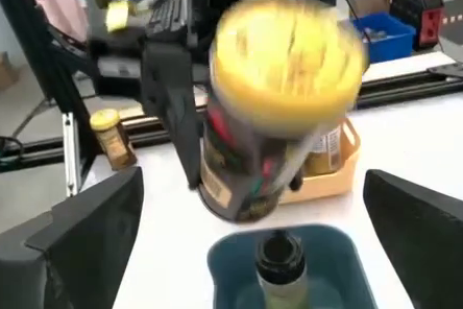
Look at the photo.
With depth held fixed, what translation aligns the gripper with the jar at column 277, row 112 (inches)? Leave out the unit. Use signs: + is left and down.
-0.2, -0.9

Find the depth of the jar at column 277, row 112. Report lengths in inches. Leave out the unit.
4.1

